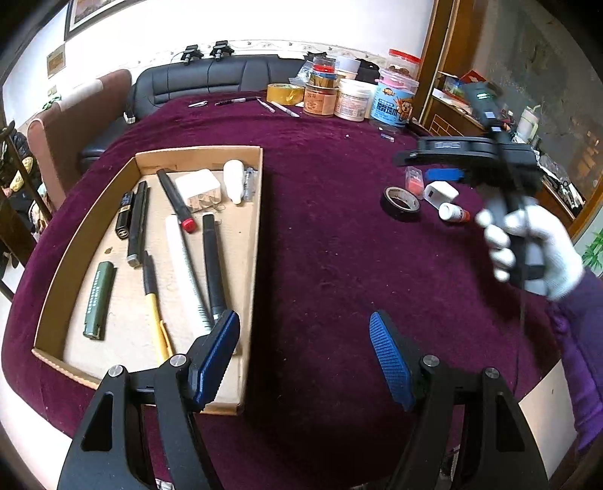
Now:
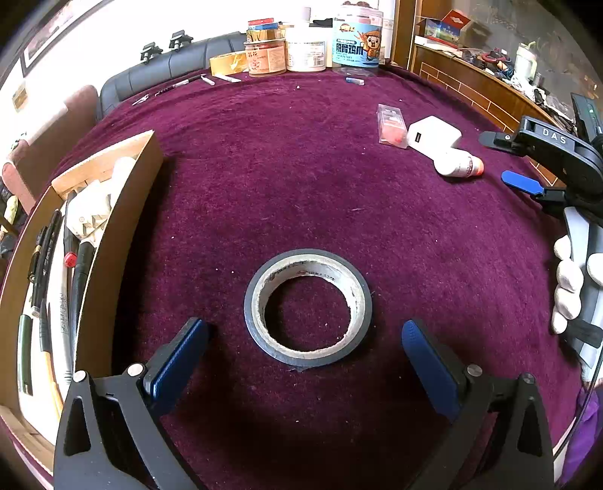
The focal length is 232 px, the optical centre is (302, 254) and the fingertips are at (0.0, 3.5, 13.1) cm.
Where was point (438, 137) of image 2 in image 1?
[443, 195]
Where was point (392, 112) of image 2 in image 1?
[416, 173]
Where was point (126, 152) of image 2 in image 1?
[237, 156]
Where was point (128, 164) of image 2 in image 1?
[239, 167]
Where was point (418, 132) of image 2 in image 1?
[431, 191]
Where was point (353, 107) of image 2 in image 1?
[389, 164]
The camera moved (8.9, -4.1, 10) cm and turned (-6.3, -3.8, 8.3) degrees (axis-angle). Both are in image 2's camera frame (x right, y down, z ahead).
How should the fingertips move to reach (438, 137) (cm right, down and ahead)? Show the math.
Match in image 1: (443, 195)
Lens distortion: too large to triangulate
Depth by eye ~ 17.5 cm
Right of the camera ~ 13.1 cm
Down from the camera ~ -11.3 cm
From the fingertips = (right, down, depth) - fingertips = (13.1, -11.3, 17.5) - (0.0, 3.5, 13.1) = (13.1, -14.8, 4.4) cm
If I closed now, would that point be between the fingertips? no
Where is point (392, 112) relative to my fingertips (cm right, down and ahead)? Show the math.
Match in image 1: (416, 173)
Lens distortion: too large to triangulate
Depth by eye ~ 22.3 cm
Right of the camera ~ 10.7 cm
Down from the camera ~ -16.9 cm
From the fingertips = (right, down, depth) - fingertips = (10.7, -16.9, 22.3) - (0.0, 3.5, 13.1) = (10.7, -20.4, 9.2) cm
If I closed now, would that point be between the fingertips? no
